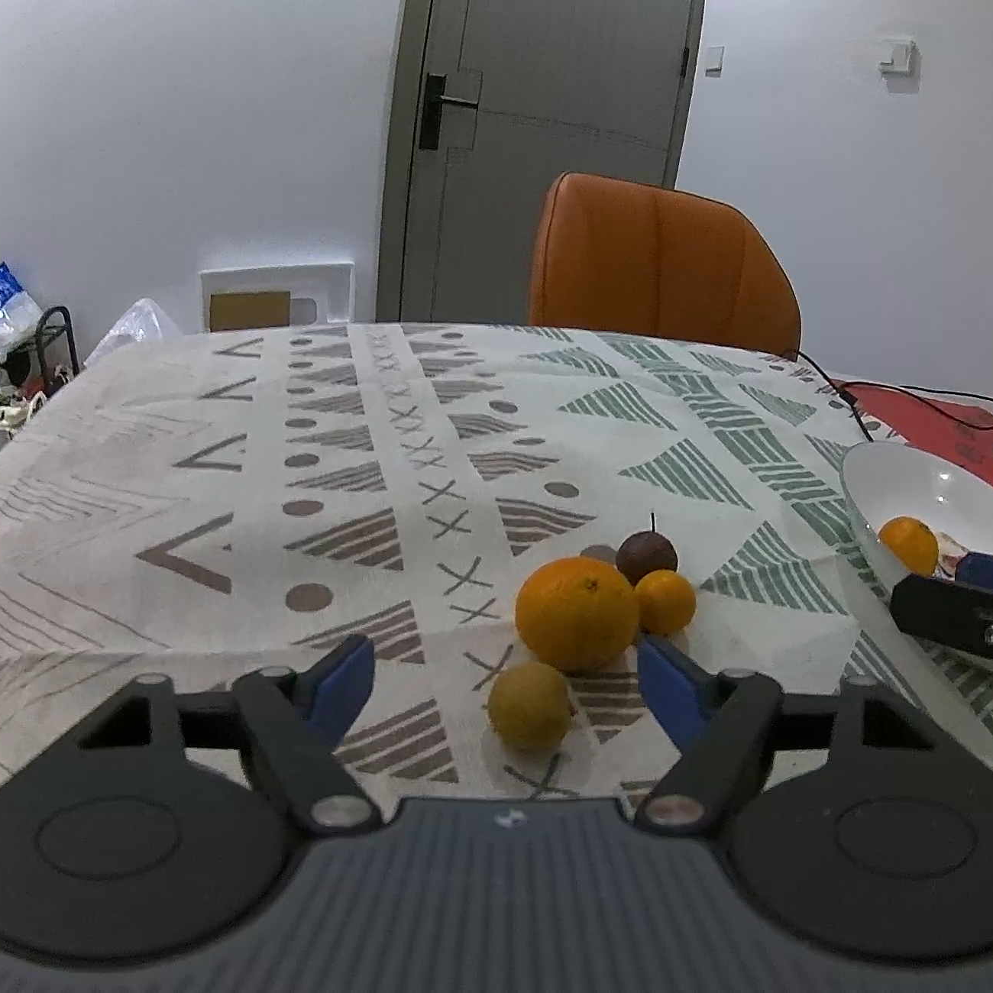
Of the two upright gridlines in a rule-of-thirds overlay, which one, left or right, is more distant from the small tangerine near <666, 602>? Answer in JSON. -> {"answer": "left"}
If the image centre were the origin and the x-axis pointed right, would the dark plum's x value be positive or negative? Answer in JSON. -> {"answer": "positive"}
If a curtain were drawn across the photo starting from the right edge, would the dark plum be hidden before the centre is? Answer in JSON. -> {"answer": "yes"}
